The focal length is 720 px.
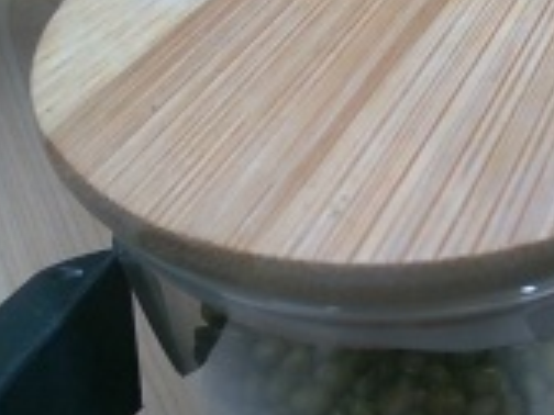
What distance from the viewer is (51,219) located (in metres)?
0.191

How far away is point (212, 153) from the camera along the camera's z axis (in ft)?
0.206

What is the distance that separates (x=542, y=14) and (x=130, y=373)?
0.207 feet

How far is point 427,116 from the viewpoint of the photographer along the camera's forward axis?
0.063 m

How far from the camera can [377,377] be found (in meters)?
0.065

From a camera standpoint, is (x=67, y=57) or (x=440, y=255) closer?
(x=440, y=255)

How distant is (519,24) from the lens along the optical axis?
72 millimetres

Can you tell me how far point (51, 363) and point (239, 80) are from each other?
0.033 metres

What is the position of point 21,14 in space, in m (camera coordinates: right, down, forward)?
(-0.091, -0.069, 0.272)

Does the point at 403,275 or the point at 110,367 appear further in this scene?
the point at 110,367

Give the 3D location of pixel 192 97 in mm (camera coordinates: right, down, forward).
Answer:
(-8, -10, 69)

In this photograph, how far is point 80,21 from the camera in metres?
0.082

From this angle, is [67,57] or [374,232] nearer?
[374,232]

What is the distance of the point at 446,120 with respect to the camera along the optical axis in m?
0.062

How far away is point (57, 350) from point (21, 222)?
12.7 centimetres

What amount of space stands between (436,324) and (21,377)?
3.7 cm

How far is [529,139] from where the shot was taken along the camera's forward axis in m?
0.059

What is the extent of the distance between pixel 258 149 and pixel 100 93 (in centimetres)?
1.8

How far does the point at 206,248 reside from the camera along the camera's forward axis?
0.182 feet

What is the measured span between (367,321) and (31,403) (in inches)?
1.29

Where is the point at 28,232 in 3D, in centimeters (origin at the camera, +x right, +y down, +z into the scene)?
(-6.2, 0.6, 18.8)
